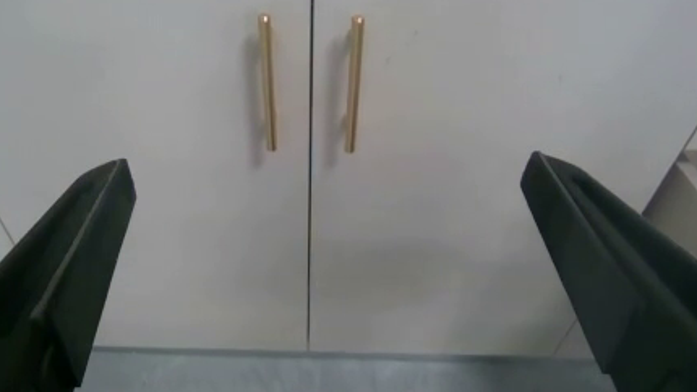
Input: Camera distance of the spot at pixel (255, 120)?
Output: 531 millimetres
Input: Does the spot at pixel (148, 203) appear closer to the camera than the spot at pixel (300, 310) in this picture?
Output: Yes
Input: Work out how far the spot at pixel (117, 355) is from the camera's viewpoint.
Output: 903 millimetres
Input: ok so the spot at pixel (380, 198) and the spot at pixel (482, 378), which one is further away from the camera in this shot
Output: The spot at pixel (482, 378)
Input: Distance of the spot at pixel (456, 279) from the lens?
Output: 743 millimetres
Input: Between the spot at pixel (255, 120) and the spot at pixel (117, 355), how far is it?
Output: 609 millimetres
